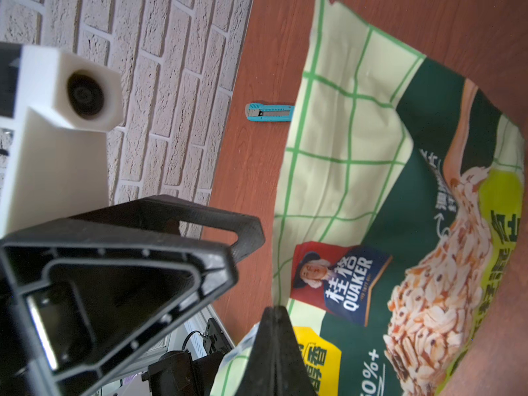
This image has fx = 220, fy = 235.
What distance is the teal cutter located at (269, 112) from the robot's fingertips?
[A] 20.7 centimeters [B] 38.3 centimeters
B
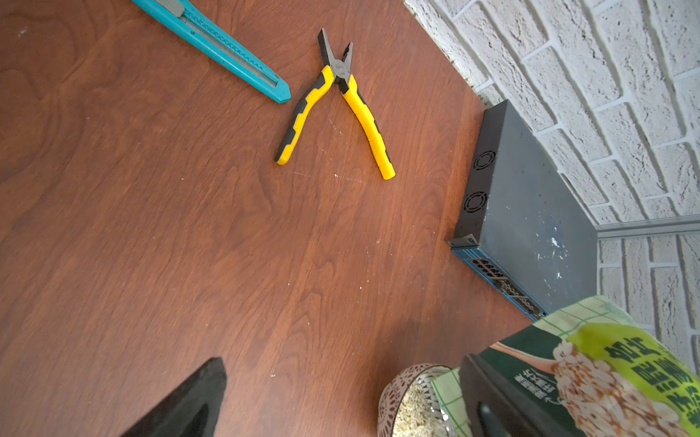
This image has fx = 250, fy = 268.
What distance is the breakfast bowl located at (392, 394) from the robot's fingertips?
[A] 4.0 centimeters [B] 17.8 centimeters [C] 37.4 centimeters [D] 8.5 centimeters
B
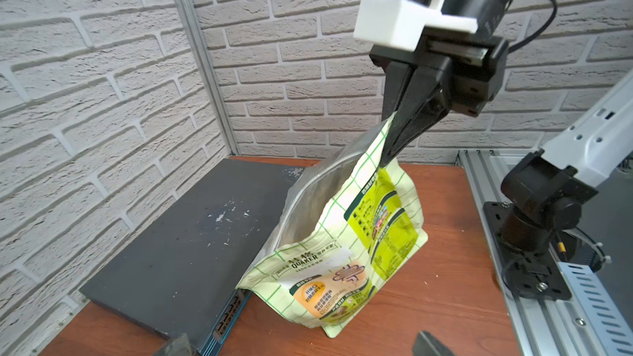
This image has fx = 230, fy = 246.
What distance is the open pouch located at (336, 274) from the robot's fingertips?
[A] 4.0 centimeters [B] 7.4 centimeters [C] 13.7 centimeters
C
